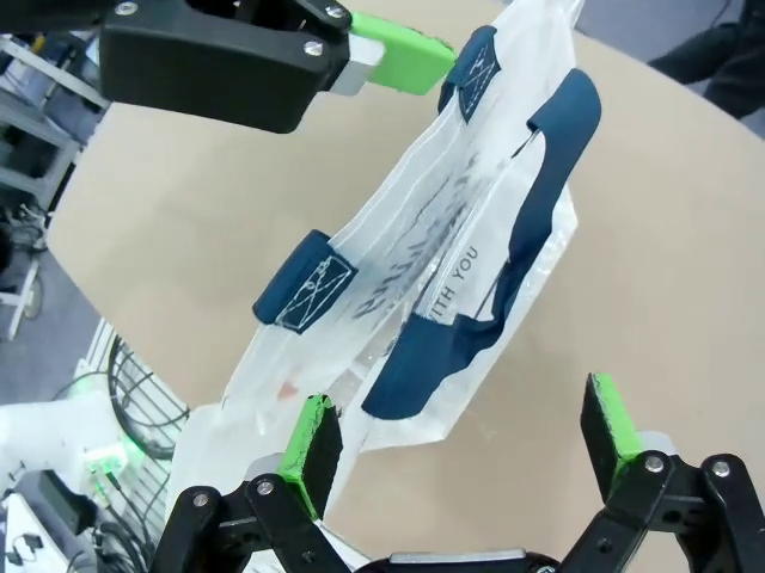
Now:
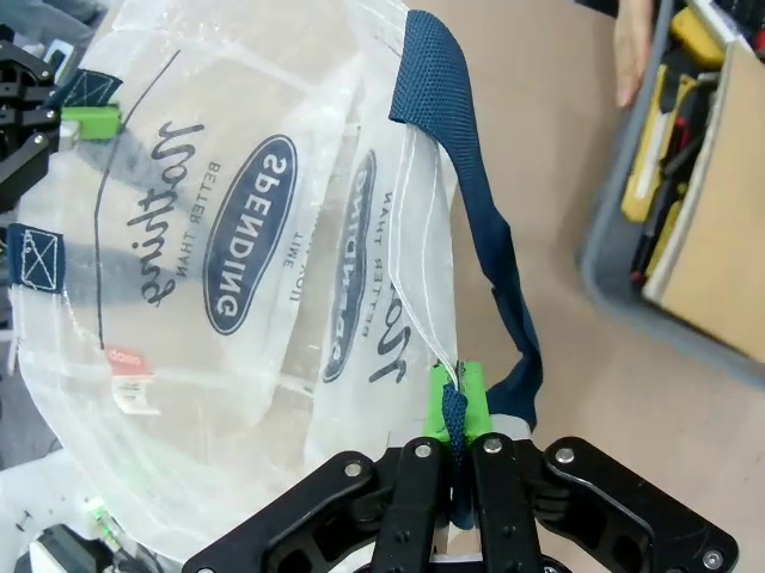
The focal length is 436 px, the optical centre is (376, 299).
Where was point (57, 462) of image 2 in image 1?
[66, 407]
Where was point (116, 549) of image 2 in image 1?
[104, 507]
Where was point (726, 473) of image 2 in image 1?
hidden
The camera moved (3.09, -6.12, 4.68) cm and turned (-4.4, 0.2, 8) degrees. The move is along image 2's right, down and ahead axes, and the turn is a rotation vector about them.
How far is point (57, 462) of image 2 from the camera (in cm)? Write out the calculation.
Match in image 1: (66, 407)
Lens distortion: too large to triangulate
Depth by eye ~ 56.2 cm
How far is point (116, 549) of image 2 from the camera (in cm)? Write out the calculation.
Match in image 1: (104, 507)
Lens distortion: too large to triangulate
Depth by eye ~ 61.0 cm
